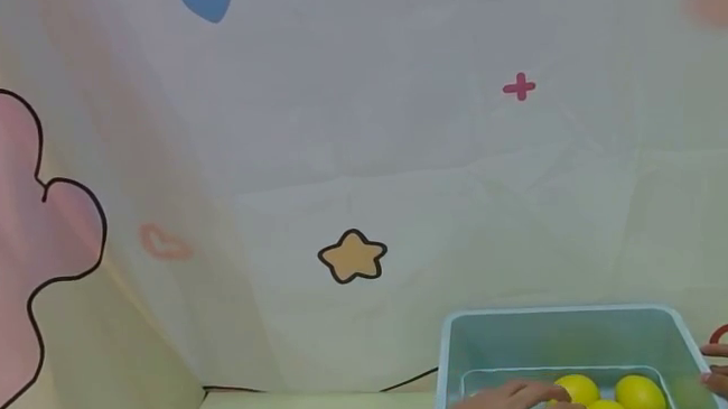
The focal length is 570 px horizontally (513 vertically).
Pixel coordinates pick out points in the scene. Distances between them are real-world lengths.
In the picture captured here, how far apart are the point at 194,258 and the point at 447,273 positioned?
0.327m

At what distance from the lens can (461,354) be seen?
2.449 feet

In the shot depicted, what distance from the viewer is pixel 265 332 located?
0.796m

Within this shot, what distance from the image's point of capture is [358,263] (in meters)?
0.738

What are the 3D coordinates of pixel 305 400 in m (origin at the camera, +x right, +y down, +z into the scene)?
(-0.084, 0.315, 0.821)

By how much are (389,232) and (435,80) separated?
0.211 metres

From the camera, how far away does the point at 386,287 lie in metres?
0.746

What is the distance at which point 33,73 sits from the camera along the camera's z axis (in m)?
0.682

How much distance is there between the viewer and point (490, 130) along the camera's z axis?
2.152 ft

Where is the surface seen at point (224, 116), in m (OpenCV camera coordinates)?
(-0.157, -0.111, 0.689)

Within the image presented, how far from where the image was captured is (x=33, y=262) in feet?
2.094

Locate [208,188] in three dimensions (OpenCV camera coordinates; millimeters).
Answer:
(-186, -21, 722)

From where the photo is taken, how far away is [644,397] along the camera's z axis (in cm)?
66.7

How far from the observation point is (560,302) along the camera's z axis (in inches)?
28.13

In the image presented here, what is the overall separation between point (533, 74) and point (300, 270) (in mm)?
388
